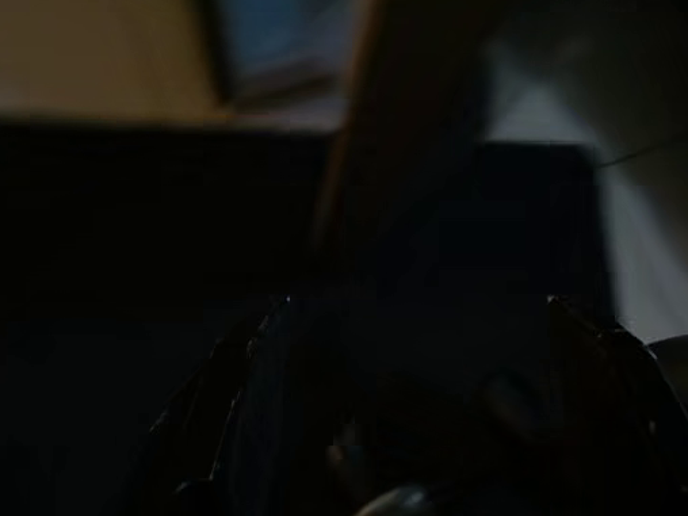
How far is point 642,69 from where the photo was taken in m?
0.857

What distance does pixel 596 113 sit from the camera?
2.707ft

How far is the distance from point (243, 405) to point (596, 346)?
0.056 m

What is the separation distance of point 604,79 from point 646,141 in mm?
122

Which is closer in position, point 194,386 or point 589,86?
point 194,386

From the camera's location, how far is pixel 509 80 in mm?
820

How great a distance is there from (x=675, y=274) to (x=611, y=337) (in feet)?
2.676

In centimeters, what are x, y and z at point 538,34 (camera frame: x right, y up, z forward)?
(30.8, 35.4, 83.2)

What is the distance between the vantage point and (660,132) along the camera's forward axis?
829 millimetres

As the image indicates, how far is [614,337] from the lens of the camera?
0.279 ft

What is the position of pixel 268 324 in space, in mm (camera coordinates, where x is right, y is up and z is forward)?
(-13, -12, 98)

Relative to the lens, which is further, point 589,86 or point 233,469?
point 589,86

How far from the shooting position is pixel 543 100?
2.694 ft

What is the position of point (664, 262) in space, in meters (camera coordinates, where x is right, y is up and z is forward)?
(0.475, -0.006, 0.771)

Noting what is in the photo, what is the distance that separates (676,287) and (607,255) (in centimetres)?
12.1

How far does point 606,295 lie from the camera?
2.410 feet

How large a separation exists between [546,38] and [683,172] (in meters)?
0.303

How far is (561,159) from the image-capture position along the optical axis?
780 millimetres

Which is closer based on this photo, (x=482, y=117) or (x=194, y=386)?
(x=194, y=386)

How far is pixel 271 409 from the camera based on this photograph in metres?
0.100

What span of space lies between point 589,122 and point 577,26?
174mm
